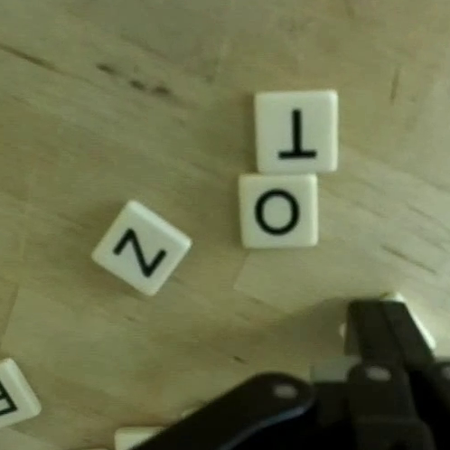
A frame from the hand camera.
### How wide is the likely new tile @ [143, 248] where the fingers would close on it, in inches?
0.7 inches, roughly.

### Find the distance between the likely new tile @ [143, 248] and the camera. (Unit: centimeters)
About 16.5 centimeters from the camera.

